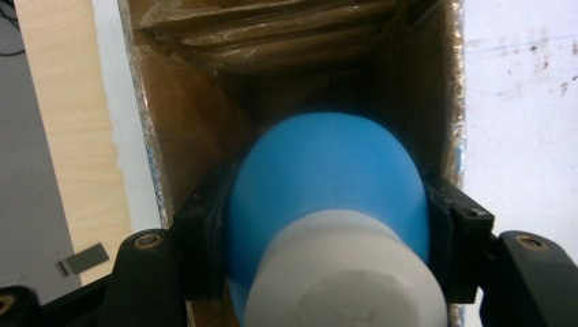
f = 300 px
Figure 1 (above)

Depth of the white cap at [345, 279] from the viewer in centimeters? 5.0
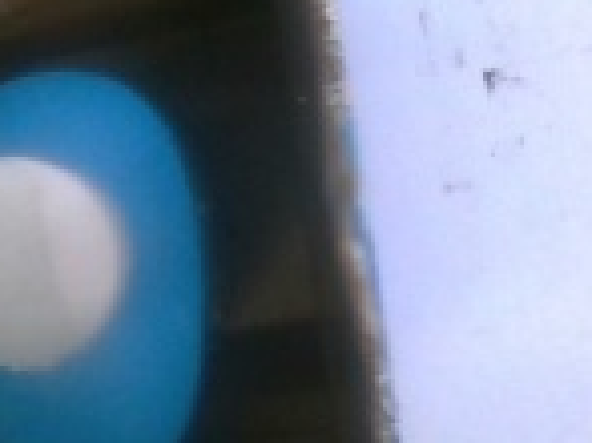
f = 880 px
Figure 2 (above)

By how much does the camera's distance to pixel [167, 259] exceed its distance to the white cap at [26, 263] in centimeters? 3.0
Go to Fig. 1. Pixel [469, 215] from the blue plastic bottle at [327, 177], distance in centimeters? 3.6
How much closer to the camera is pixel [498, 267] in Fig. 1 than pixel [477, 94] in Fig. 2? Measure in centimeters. 26.2
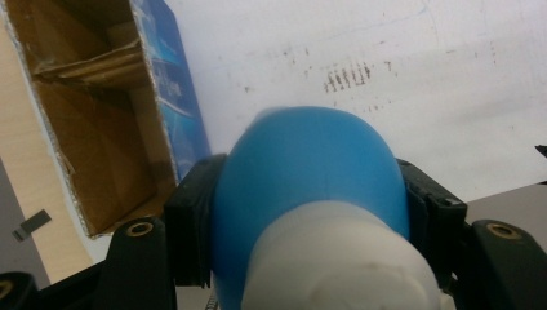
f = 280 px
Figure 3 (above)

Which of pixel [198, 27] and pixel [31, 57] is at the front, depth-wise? pixel [31, 57]
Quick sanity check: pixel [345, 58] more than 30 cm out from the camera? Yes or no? Yes
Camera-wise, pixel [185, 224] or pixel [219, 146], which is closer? pixel [185, 224]
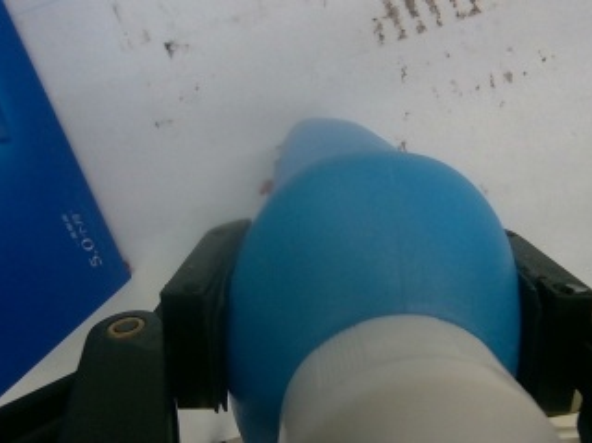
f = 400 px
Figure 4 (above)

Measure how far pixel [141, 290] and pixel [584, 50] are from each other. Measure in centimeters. 30.7
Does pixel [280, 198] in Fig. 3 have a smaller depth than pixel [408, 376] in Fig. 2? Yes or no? Yes
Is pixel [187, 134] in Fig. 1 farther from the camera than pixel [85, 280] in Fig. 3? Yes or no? Yes
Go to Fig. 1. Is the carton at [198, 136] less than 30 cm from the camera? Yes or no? Yes
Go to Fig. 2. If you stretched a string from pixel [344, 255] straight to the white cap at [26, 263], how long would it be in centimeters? 6.0
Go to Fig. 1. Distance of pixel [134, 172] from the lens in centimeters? 28.6
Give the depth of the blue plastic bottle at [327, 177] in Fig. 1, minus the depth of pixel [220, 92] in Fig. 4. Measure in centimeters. -15.8
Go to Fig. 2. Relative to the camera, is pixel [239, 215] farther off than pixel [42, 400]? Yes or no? Yes
